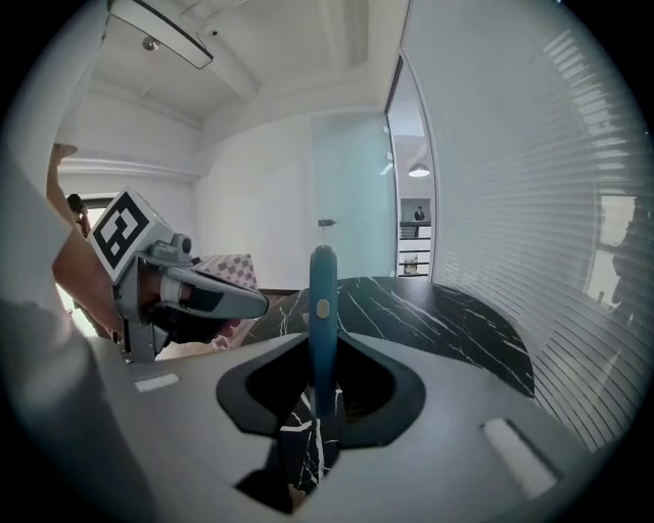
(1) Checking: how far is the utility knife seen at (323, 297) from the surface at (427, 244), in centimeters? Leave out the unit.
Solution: 249.6
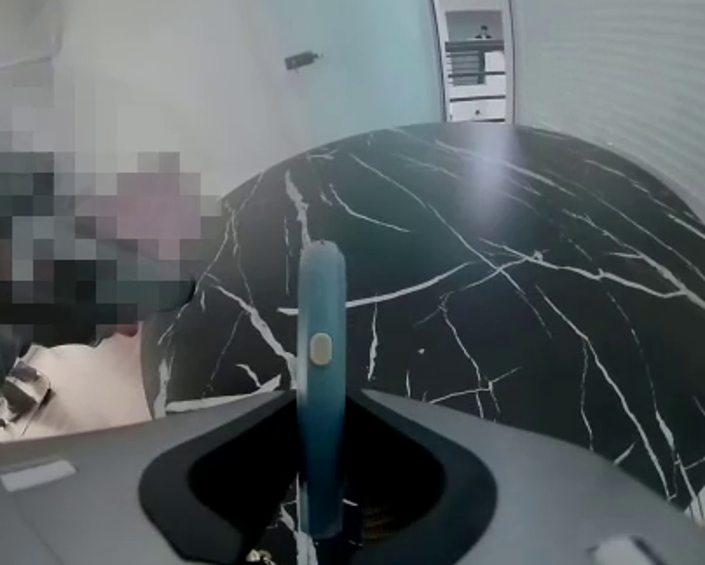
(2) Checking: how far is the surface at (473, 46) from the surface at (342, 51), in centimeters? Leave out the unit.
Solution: 100.6
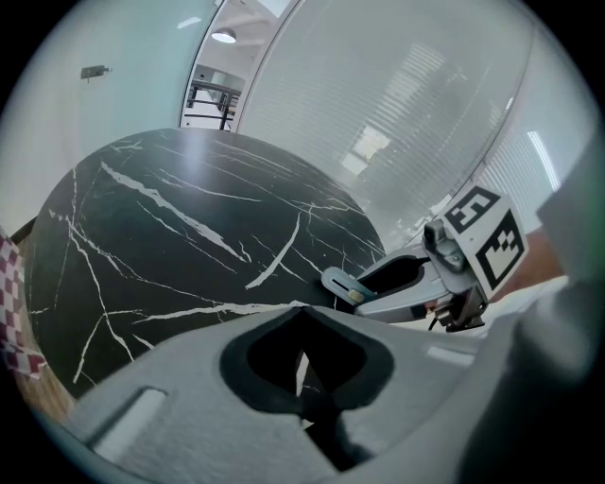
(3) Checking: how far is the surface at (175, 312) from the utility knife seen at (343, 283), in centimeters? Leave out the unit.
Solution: 18.1
